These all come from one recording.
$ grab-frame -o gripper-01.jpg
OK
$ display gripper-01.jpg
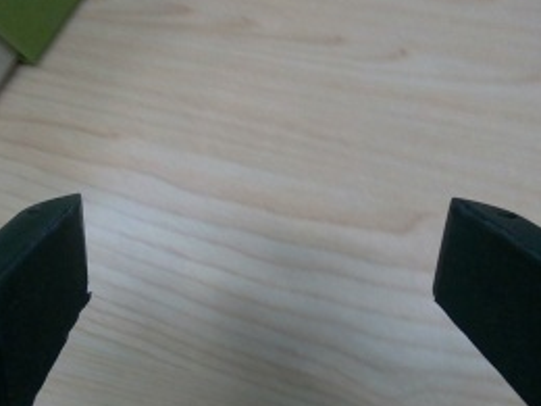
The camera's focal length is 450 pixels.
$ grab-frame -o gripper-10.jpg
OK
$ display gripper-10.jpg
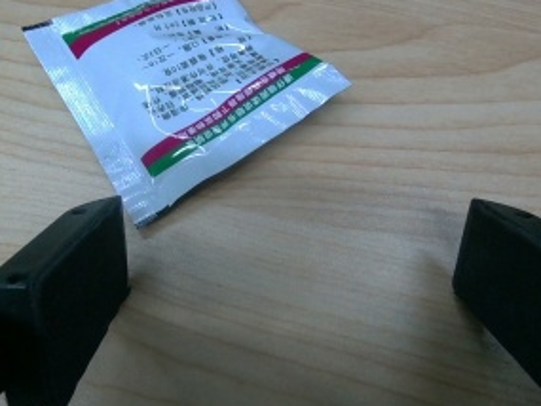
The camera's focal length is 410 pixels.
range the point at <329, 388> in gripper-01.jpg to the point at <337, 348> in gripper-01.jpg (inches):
0.5
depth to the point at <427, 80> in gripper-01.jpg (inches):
9.2
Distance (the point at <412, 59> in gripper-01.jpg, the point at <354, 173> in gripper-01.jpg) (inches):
3.3
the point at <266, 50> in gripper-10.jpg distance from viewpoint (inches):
5.0
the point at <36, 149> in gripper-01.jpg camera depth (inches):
7.4
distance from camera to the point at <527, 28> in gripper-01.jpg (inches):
10.4
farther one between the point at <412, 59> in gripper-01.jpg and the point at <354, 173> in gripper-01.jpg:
point at <412, 59> in gripper-01.jpg
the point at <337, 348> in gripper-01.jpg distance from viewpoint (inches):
6.3
